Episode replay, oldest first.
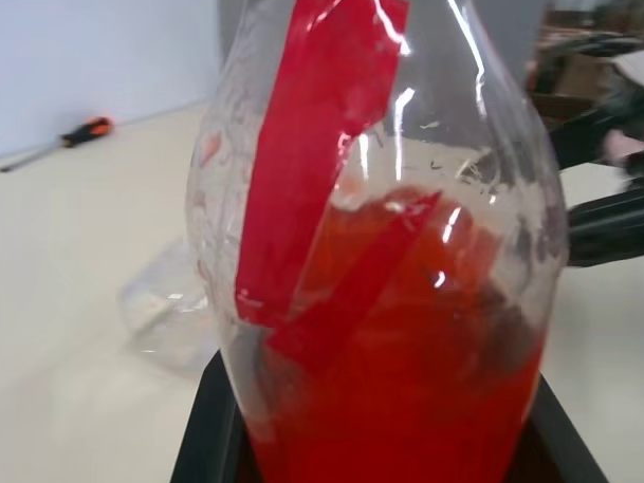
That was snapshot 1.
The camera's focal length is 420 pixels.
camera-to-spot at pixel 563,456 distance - 6.2 cm
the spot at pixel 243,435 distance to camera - 6.0 cm
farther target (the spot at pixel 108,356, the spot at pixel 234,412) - the spot at pixel 108,356
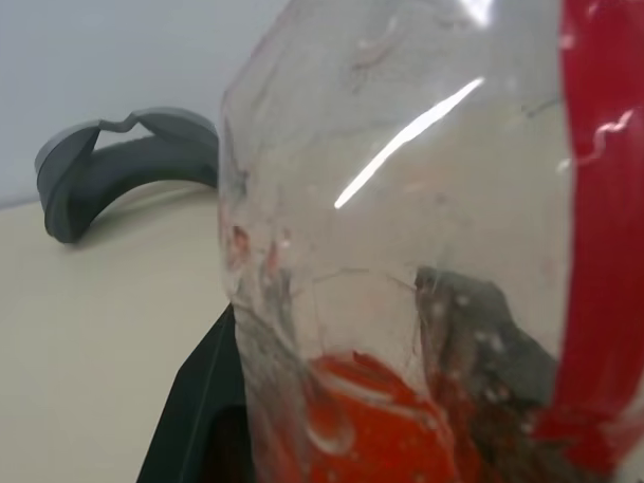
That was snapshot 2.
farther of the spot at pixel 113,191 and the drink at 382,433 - the spot at pixel 113,191
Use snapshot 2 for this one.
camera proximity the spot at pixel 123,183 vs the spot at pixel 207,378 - the spot at pixel 207,378
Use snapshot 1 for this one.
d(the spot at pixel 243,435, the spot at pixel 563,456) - 4.8 cm
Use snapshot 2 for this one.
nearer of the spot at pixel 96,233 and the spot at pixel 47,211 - the spot at pixel 47,211
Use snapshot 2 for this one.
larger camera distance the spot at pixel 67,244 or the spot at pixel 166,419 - the spot at pixel 67,244
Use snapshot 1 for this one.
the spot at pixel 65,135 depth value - 57.1 cm
